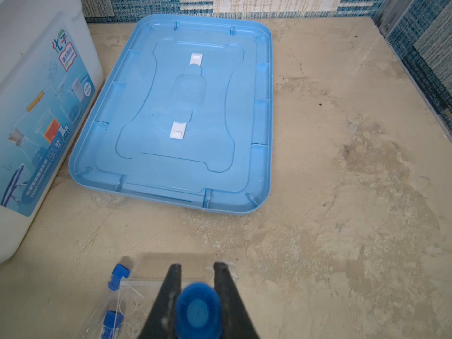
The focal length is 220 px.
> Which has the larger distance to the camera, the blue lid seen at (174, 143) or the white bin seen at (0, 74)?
Of the pair the blue lid seen at (174, 143) and the white bin seen at (0, 74), the one farther out is the blue lid.
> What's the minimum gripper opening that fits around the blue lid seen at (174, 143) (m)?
Edge to edge, the blue lid seen at (174, 143) spans 0.251 metres.
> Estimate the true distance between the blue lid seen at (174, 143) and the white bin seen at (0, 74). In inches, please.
A string stretched from the blue lid seen at (174, 143) to the white bin seen at (0, 74) would measure 7.0 inches.
